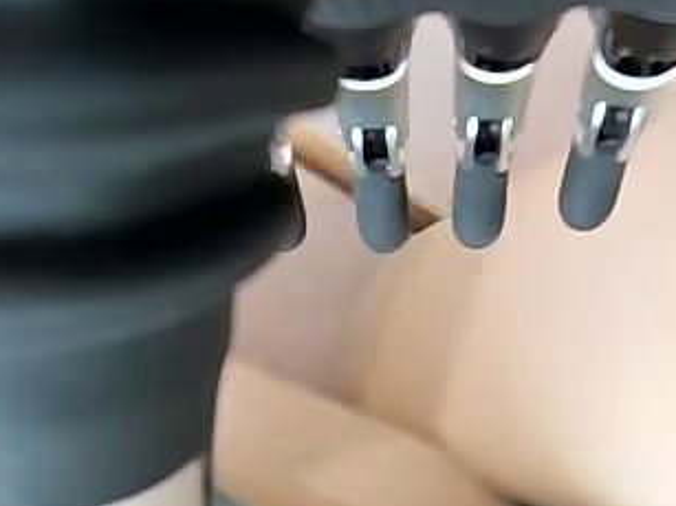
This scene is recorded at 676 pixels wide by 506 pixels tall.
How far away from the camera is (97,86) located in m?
0.047

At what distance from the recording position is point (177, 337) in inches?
2.48

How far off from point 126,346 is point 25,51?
2.3 cm

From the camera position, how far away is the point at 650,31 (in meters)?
0.121

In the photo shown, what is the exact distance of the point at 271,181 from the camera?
68mm

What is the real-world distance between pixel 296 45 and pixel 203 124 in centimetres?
1.2

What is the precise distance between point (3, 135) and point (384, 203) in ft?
0.484

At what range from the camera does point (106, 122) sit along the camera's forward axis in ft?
0.159

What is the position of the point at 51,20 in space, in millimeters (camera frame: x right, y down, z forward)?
(-18, -14, 46)

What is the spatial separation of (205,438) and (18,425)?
0.065 ft

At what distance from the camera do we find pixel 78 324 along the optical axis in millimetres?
53

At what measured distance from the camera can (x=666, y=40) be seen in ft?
0.412

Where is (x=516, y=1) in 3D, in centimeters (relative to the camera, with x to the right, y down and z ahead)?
(2.0, -2.8, 8.4)

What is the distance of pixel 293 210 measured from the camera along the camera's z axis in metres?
0.073

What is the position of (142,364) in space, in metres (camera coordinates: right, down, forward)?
(-0.017, 0.010, 0.061)

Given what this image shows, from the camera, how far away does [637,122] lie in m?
0.160
